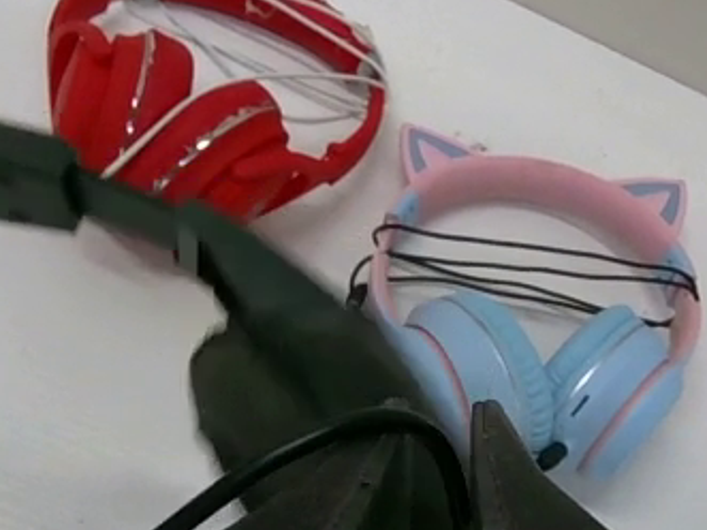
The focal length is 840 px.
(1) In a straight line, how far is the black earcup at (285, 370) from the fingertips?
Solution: 5 cm
